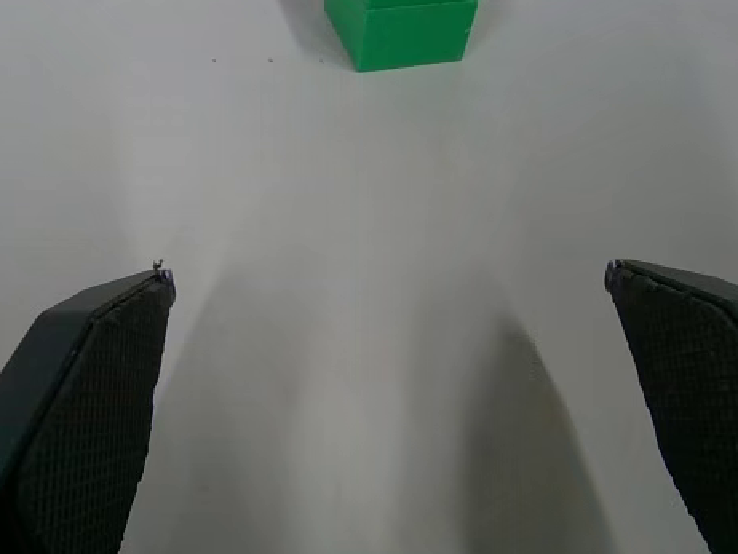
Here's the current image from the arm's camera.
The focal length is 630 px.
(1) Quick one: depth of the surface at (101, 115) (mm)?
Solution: The surface at (101, 115) sits about 143 mm away.
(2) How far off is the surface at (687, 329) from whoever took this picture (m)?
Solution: Approximately 0.082 m.
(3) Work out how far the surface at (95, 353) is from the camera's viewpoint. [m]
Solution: Somewhere near 0.070 m.
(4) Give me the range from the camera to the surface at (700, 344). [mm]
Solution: The depth is 80 mm.
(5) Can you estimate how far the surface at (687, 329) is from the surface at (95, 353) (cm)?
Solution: Straight line: 7.3 cm.
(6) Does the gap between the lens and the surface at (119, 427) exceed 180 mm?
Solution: No
